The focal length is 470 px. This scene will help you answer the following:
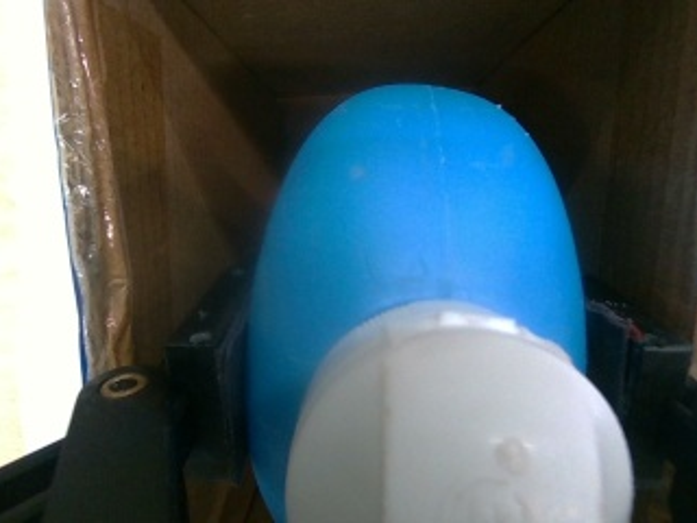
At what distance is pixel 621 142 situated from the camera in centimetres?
9.3

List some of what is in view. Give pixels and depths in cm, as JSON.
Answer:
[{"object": "white faceted cap", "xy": [460, 426], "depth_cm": 5.1}]

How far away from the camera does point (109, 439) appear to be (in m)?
0.058

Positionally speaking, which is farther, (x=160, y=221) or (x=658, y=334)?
(x=160, y=221)

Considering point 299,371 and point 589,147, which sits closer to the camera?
point 299,371

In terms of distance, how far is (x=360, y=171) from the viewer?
7.2cm

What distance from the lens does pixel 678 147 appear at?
0.076 metres

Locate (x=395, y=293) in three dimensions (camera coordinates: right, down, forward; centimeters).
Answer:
(0.7, 0.4, 6.6)

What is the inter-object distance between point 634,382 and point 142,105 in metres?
0.092

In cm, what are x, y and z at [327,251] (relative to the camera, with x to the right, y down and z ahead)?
(-0.3, -0.1, 6.9)

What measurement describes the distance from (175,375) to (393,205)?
40 millimetres

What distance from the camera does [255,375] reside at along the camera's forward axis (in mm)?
75

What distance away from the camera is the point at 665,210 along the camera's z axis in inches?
3.12

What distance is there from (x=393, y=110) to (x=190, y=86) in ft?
0.185

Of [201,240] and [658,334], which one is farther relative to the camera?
[201,240]

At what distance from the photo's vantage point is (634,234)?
0.290ft

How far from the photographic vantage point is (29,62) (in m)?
0.239

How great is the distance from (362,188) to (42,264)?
0.246m
